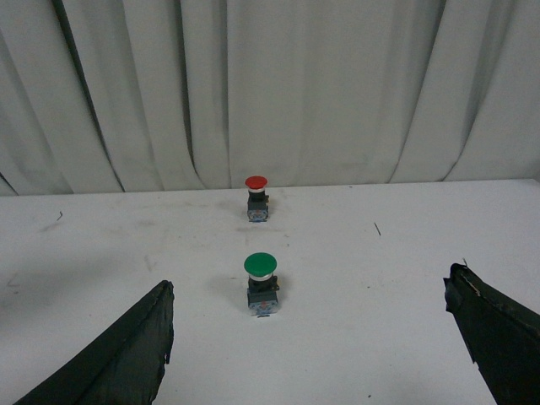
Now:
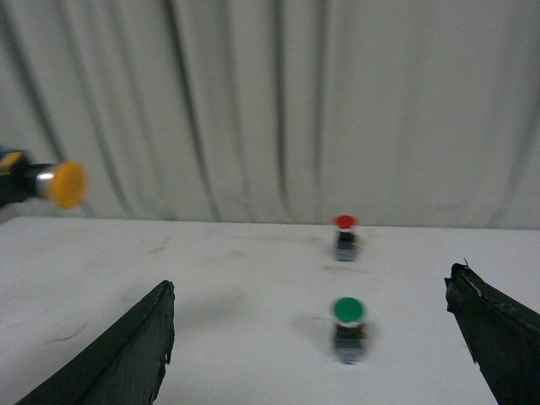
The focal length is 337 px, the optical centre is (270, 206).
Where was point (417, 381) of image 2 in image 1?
[326, 323]
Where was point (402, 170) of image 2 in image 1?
[309, 130]
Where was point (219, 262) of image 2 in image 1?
[125, 234]
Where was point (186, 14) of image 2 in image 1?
out of view
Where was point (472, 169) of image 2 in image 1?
[371, 127]
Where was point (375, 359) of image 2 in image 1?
[289, 308]
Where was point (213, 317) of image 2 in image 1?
[120, 290]
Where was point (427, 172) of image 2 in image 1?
[331, 131]
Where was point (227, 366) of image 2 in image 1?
hidden
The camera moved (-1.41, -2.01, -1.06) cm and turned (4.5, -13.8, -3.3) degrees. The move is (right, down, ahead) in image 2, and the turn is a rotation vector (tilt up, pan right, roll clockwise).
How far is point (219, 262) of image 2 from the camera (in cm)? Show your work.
In image 1: (125, 234)
Lens distortion: small
Corrected for the turn = (125, 234) rotated by (-4.5, 13.8, 3.3) degrees = (211, 252)
Disparity in y = 252 - 262 = -10 px
Pixels from centre = 252 - 206 = 46 px
Depth = (focal length * move down - pixels from centre * move ahead) / disparity = (337 * (-2.01) - 46 * (-1.06)) / (-10) = (-677.37 - (-48.76)) / (-10) = -628.61 / (-10) = 62.9 cm
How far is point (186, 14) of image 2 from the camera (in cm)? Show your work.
In image 1: out of view, so can't triangulate
Estimated depth ≈ 54.2 cm
